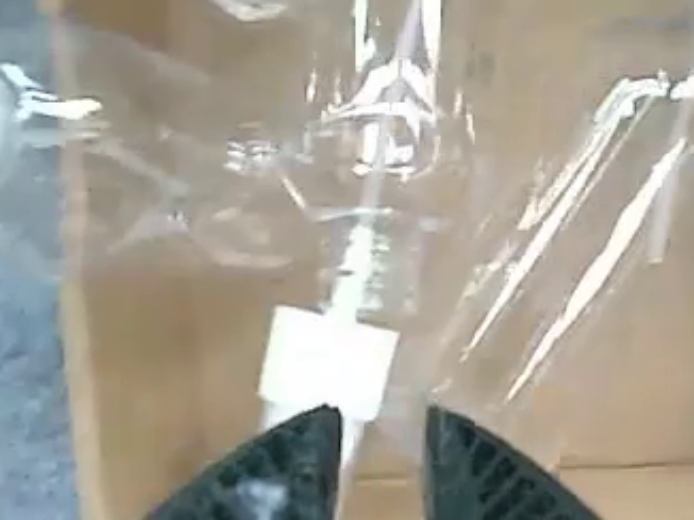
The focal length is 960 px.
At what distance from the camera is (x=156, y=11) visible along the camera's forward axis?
0.229m

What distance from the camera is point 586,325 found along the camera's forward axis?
204 mm

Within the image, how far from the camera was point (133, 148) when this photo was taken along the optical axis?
213mm

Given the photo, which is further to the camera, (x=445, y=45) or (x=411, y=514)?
(x=445, y=45)

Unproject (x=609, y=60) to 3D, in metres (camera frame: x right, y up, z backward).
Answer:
(0.057, 0.043, -0.203)

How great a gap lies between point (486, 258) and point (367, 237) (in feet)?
0.091

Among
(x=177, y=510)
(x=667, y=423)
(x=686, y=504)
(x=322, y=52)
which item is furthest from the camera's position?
(x=322, y=52)

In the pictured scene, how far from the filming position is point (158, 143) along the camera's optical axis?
0.221 metres

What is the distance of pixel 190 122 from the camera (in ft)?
0.751

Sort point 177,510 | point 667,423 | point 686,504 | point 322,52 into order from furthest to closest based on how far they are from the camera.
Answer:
point 322,52 → point 667,423 → point 686,504 → point 177,510

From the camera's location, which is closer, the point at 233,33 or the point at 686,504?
the point at 686,504

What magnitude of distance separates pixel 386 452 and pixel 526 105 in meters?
0.083

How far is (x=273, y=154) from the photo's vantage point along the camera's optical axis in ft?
0.735

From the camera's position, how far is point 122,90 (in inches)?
8.35

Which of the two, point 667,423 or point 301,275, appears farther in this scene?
point 301,275

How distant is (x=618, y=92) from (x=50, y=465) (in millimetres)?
162

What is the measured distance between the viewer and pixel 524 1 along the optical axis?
0.208 metres

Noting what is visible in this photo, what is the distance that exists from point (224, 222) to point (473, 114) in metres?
0.063

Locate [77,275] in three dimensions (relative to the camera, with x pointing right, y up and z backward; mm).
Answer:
(-52, -3, -193)

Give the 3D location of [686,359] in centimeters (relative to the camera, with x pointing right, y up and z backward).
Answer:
(7.2, -2.1, -19.8)

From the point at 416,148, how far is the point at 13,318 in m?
0.109

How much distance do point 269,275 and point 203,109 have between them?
42 mm

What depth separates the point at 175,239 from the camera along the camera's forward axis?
22.5 centimetres
